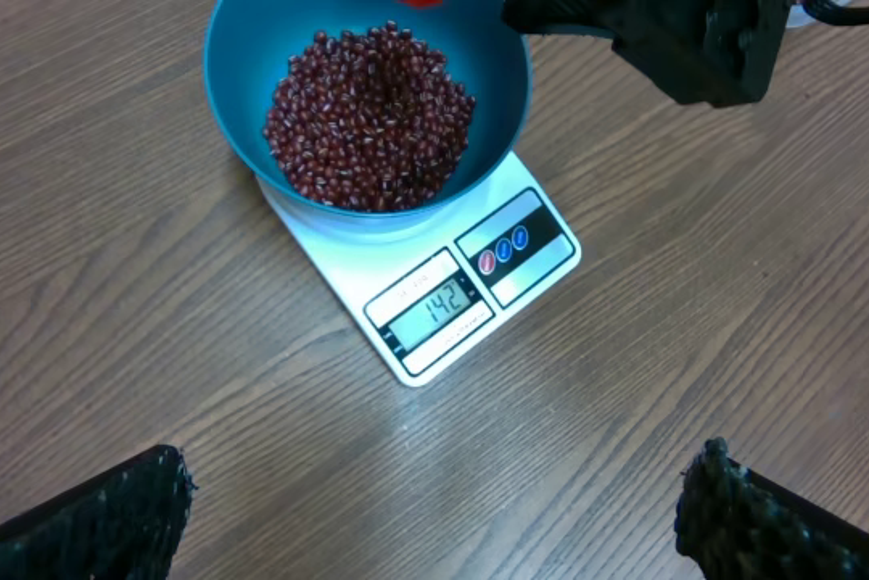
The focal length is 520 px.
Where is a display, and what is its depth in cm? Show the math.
Location: (427, 316)
Endpoints: (398, 338), (461, 290)
Size in the image = sqrt((461 - 398)^2 + (338 - 290)^2) = 79 px
True size: about 5.0 cm
Distance = focal length * true size / size in the image = 520 * 5.0 / 79 = 32.9 cm
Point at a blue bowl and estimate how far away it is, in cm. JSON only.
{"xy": [261, 31], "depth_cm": 29.2}
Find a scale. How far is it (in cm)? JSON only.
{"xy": [433, 279], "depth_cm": 33.3}
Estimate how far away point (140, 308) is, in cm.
32.4
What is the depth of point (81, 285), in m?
0.322
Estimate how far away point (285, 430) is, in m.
0.322
